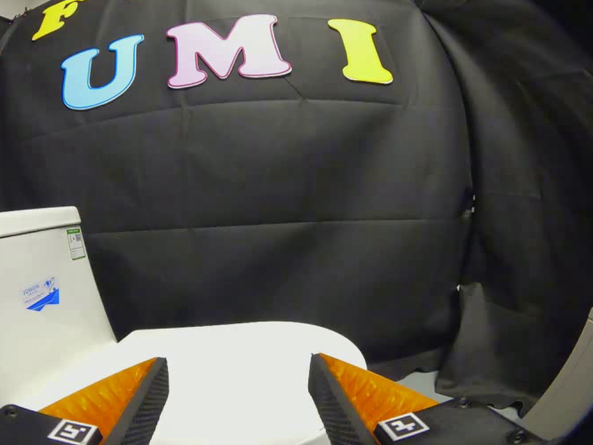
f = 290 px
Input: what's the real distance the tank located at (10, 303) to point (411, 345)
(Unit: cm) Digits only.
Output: 114.0
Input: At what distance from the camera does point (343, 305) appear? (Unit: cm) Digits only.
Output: 85.4
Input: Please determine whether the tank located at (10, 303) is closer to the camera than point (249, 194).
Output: Yes
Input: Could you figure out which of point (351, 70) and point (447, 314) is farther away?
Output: point (447, 314)
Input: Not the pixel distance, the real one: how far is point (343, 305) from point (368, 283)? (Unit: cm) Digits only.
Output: 10.6
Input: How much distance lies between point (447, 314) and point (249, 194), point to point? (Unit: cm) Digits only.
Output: 85.5
